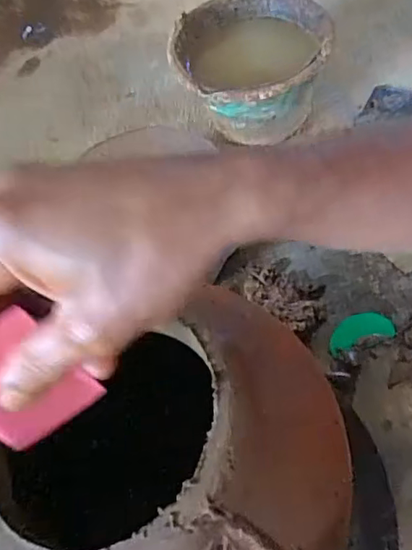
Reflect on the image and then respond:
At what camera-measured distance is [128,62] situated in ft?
3.414

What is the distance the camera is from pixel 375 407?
0.651 metres

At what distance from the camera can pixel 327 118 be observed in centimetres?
86.6

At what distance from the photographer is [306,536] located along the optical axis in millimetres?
307

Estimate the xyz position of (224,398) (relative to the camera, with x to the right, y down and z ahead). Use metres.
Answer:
(0.011, 0.056, 0.276)

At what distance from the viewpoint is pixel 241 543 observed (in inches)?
11.29

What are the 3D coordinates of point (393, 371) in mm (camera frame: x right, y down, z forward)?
(229, 111, 665)

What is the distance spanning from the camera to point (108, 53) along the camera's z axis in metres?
1.071

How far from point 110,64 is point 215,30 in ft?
0.967

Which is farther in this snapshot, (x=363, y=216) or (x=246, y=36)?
(x=246, y=36)

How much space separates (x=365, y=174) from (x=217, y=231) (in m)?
0.080

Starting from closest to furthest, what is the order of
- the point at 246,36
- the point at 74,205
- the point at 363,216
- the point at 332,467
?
the point at 74,205
the point at 363,216
the point at 332,467
the point at 246,36

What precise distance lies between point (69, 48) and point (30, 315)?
99.7cm

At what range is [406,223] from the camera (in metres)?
0.274

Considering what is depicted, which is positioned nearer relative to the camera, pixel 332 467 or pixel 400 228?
pixel 400 228

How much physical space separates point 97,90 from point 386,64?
1.794 ft

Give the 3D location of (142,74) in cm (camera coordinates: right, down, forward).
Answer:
(-12.2, -39.2, 102.5)

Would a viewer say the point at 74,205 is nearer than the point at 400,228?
Yes

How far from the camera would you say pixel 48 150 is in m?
0.952

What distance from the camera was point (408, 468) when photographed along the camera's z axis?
0.613 m

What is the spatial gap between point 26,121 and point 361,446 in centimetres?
80.4

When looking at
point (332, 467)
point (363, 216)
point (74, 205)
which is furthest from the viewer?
point (332, 467)
